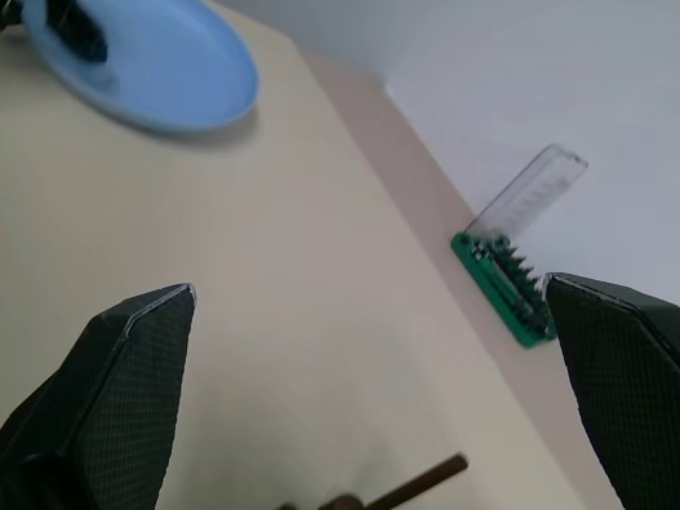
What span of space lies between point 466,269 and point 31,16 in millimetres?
476

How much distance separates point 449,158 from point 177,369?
28.04 inches

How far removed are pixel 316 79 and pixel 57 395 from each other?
0.684 m

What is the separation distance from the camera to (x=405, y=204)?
0.609 m

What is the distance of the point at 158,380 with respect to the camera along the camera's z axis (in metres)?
0.080

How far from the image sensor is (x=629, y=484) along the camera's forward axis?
0.077 metres

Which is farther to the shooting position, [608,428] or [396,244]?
[396,244]

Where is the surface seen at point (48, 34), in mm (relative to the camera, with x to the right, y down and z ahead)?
(-199, -151, 340)

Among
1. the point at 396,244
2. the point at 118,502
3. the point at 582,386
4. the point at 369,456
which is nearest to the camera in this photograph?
the point at 118,502

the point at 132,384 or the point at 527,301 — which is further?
the point at 527,301

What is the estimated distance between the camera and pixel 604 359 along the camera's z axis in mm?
83

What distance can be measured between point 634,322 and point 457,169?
696mm

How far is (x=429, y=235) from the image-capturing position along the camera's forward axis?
59.1 centimetres

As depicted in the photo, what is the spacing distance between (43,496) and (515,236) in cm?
69.0

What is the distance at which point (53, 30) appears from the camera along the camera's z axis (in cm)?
34.2

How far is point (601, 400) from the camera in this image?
3.30 inches

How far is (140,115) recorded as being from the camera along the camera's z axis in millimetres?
358

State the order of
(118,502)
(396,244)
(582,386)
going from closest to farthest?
1. (118,502)
2. (582,386)
3. (396,244)

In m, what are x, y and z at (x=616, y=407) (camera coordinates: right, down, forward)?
(0.043, 0.024, 0.080)

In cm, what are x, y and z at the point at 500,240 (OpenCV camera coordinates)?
(20.0, -1.8, 64.7)

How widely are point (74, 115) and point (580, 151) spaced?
56.1 centimetres

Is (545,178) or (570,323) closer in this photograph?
(570,323)

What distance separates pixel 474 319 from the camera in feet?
1.734
